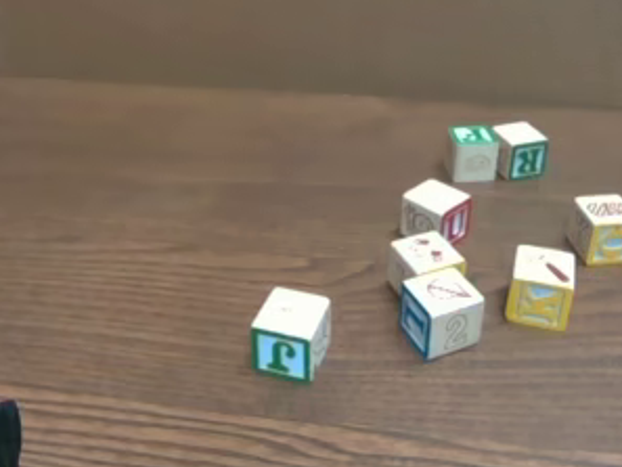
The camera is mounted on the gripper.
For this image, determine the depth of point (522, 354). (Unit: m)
about 0.340 m
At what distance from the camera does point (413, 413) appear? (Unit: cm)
about 31.2 cm
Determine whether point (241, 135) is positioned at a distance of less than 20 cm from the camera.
no
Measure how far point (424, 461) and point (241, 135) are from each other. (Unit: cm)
about 33.5 cm
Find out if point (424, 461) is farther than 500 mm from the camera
no
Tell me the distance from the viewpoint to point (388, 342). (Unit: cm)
about 35.0 cm
